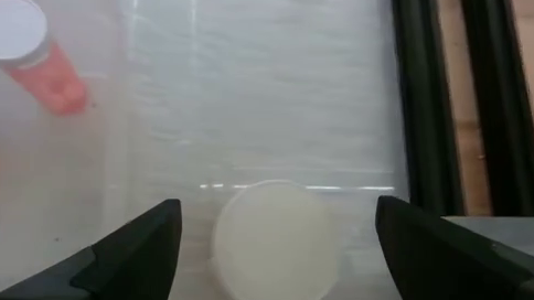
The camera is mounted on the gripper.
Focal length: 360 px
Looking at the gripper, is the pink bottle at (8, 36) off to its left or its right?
Easy: left.
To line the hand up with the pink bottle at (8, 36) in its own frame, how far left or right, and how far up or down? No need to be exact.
Go 4 inches to the left and 2 inches up.
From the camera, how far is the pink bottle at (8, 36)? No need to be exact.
Looks like 5 inches.
